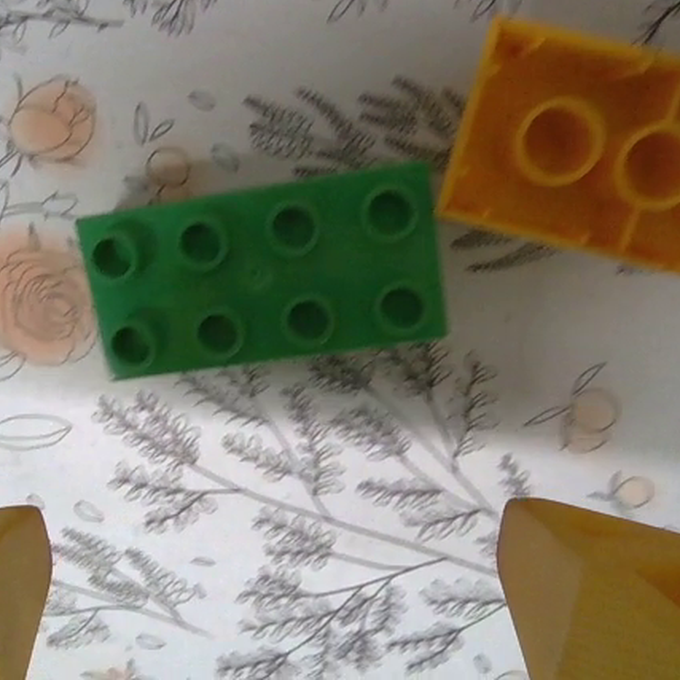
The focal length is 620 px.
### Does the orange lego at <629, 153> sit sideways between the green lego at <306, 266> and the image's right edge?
yes

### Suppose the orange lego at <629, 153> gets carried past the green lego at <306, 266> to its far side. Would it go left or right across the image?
left

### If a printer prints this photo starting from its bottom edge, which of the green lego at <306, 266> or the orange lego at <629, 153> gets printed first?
the green lego

